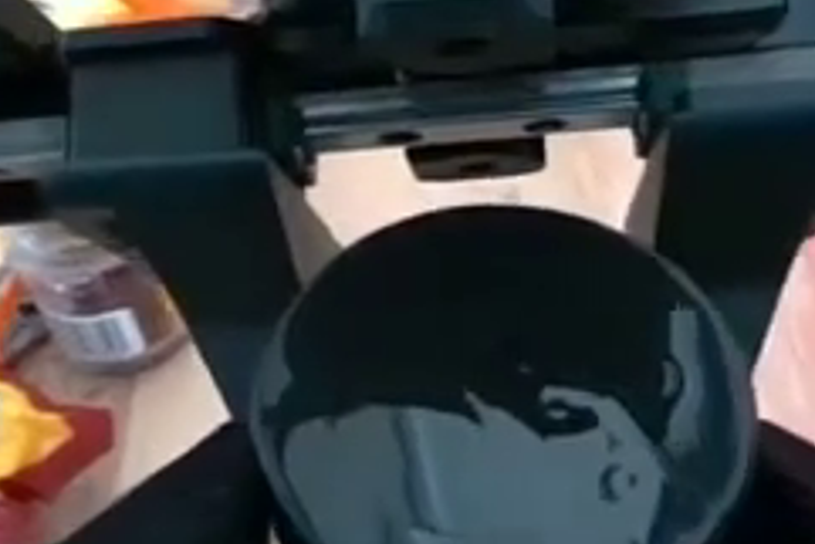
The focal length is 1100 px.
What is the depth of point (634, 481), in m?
0.09
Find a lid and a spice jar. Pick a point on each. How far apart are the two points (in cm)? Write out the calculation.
Lid: pixel (505, 417), depth ≈ 9.5 cm
Spice jar: pixel (99, 299), depth ≈ 28.1 cm
Difference in the image plane ≈ 8.5 cm
Depth difference = 28.1 - 9.5 = 18.6 cm
Distance = sqrt(difference in the image plane^2 + depth difference^2) = sqrt(8.5^2 + 18.6^2) = 20.5 cm
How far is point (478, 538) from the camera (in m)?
0.09
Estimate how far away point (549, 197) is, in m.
0.34
